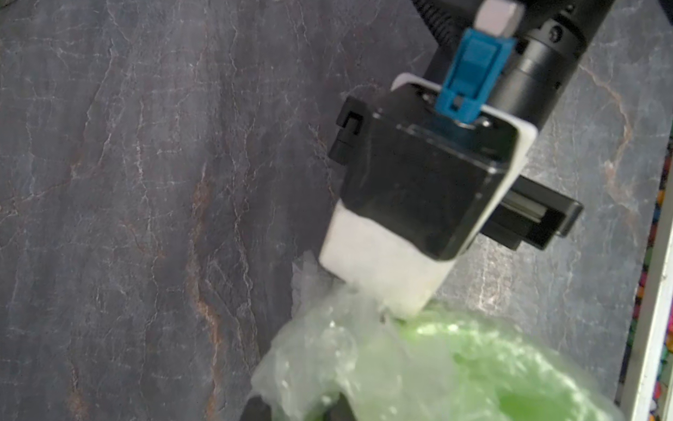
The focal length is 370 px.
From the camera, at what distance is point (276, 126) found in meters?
0.262

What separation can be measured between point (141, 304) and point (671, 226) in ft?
1.181

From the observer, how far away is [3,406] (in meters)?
0.237

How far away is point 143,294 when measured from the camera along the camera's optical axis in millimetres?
248

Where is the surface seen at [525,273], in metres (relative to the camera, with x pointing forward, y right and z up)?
(0.257, 0.121, -0.038)

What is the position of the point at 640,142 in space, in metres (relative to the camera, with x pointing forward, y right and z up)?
(0.268, 0.196, 0.042)

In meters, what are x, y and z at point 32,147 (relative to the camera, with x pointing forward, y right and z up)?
(0.255, -0.236, 0.046)

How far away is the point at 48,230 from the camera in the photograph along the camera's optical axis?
0.249 metres

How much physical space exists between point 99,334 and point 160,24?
22.2cm

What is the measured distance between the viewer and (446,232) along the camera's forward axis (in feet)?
0.294

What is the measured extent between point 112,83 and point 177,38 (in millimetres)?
59

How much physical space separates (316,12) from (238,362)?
0.794ft

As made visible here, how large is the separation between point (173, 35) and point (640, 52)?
1.072ft

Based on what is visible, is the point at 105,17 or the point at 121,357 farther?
the point at 105,17

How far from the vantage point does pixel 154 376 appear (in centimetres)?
24.3

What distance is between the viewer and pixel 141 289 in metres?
0.248

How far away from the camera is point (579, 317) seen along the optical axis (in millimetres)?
256

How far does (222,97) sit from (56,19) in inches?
6.02

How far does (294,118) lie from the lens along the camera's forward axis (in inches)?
10.34
